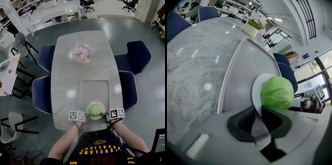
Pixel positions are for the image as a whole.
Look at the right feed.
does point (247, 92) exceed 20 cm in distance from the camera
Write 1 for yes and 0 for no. 0
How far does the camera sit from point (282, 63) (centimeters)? ~42.8 cm
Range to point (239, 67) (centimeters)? ~13.9 cm
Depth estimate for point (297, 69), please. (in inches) ~87.7 in
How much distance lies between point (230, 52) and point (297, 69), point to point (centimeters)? ~386.5 cm
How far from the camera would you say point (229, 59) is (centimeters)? ~13.7 cm
